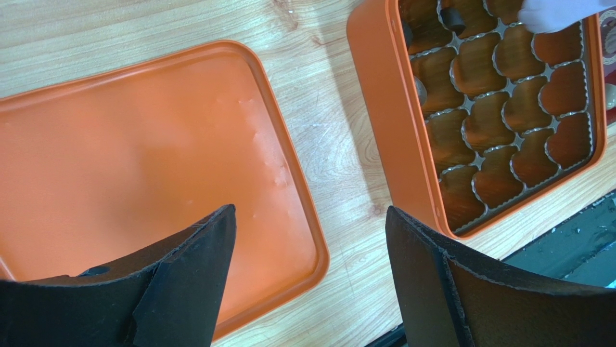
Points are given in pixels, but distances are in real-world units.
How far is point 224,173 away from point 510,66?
23.9cm

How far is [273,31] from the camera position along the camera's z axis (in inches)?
8.46

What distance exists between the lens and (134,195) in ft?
0.648

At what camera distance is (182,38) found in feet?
0.643

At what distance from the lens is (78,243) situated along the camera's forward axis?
190 mm

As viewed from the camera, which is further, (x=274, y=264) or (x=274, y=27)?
(x=274, y=264)

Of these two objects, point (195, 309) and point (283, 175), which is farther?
point (283, 175)

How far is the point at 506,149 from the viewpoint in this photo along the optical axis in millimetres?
244

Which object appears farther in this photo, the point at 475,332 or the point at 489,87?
the point at 489,87

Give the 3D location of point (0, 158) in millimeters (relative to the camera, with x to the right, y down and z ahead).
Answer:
(-173, -10, 172)

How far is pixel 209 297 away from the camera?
110 mm

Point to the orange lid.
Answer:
(108,144)

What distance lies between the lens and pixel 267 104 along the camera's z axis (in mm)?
218

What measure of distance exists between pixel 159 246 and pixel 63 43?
0.159 metres

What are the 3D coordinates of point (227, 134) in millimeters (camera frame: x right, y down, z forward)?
(-57, -28, 212)

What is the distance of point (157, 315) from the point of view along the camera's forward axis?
0.074 m

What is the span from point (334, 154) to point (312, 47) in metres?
0.080

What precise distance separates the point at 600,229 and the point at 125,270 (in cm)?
49.9
